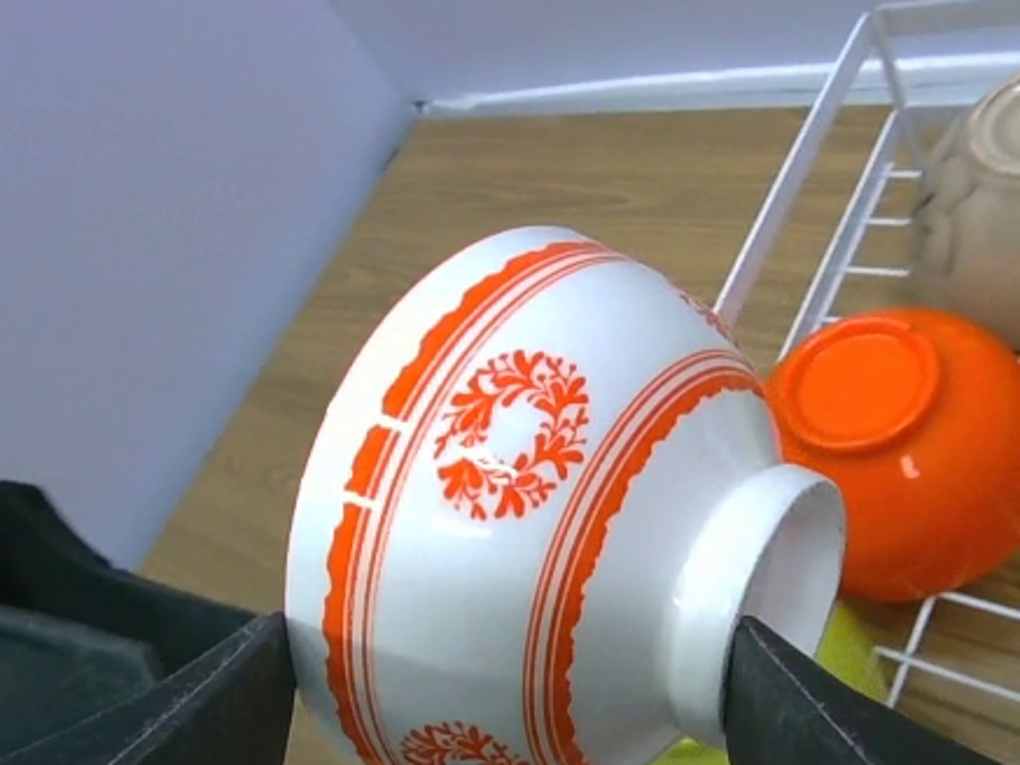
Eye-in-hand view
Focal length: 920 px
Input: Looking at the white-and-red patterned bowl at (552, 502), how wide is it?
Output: I'd say 9.1 centimetres.
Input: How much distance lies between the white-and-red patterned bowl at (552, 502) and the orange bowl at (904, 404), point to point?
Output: 20.1 centimetres
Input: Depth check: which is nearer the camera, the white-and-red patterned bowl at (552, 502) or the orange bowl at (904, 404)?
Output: The white-and-red patterned bowl.
